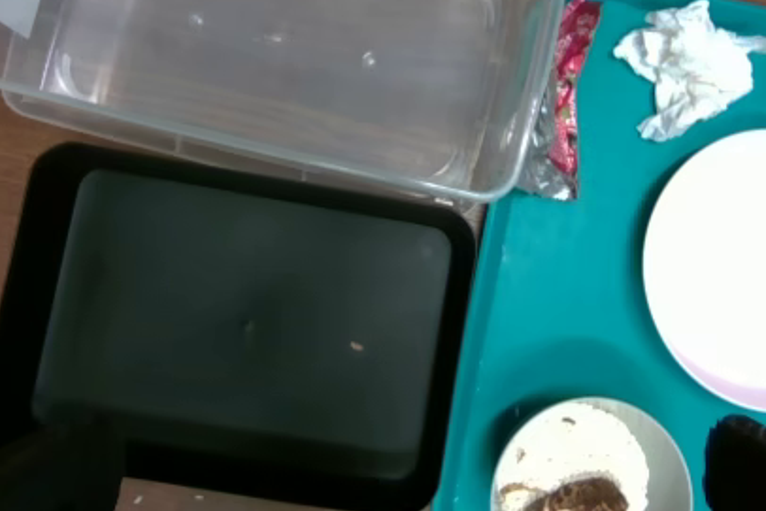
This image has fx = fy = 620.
Operator: The white tissue stays put; if you carried the black tray located at [233, 304] there, would you move it right or left across the image?
Robot: right
Operator: Measured from the teal tray located at [563, 342], is the white bowl located at [665, 496] up or down in the camera frame?
Robot: down
Operator: is the robot hand on the right or left of the white bowl located at [665, 496] in this shot?
Robot: left
